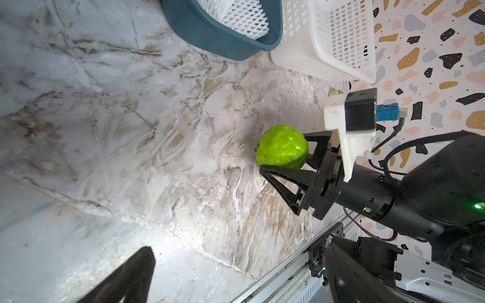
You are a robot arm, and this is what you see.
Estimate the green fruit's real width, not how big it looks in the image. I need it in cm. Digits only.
7.0
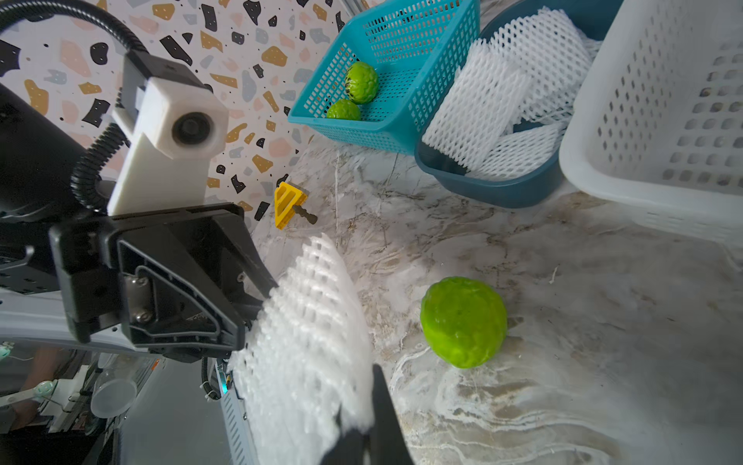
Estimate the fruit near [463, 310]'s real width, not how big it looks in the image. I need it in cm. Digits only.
7.1
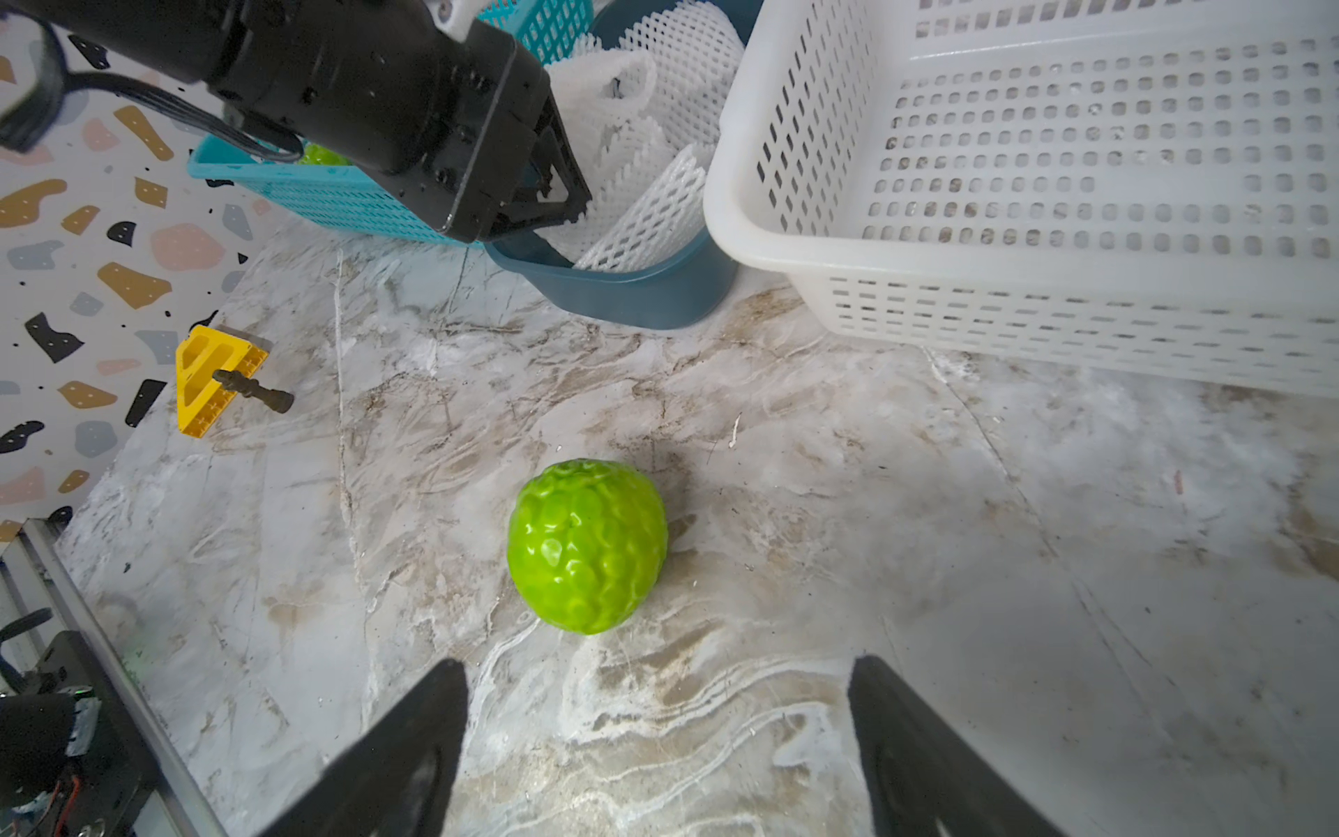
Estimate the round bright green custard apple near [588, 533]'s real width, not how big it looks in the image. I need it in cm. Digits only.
6.8
